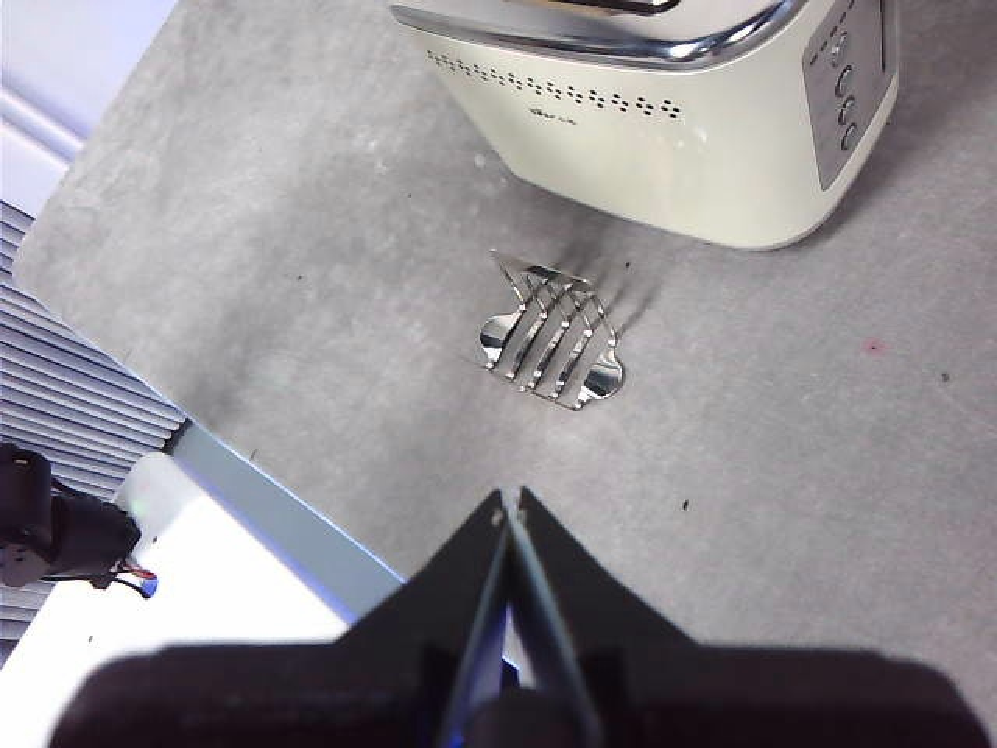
**End effector frame, image vertical: up or down toward the toaster?**
Up

**Looking at the image, how far left or right of the fingertips is the toaster? No need to be exact.**
8 centimeters to the right

**Which direction, left or right, aligns the end effector with the rack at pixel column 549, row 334?**
Right

**How far does the hand have to reach forward to get level with the rack? No need to be exact.**
35 centimeters

**Project the fingertip-to-toaster vector onto the approach axis: how long is it? No need to be exact.**
25 centimeters

